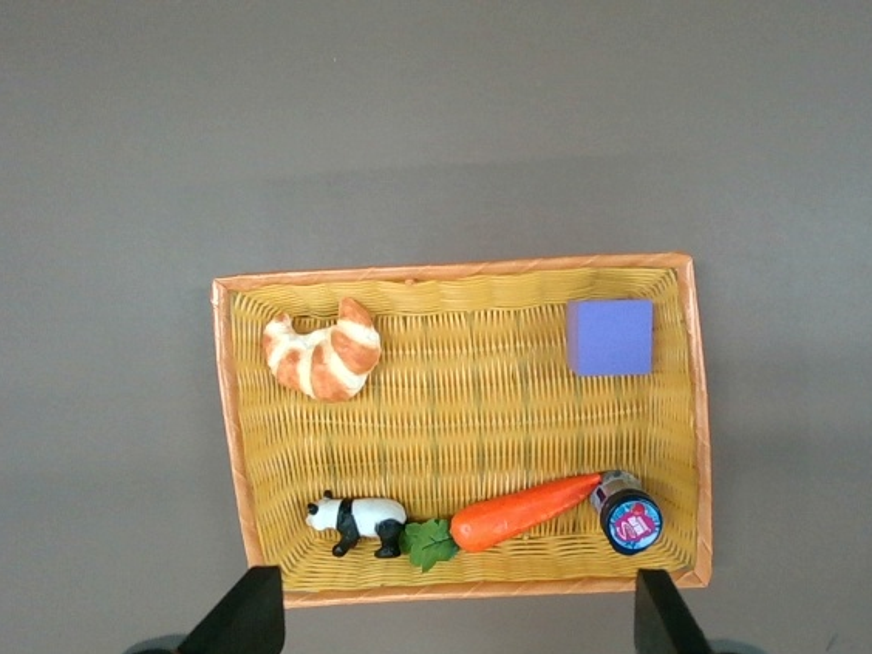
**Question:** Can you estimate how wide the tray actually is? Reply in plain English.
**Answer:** It measures about 0.278m.

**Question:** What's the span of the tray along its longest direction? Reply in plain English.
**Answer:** My estimate is 0.396m.

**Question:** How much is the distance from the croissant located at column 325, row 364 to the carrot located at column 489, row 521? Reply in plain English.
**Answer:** 0.198m

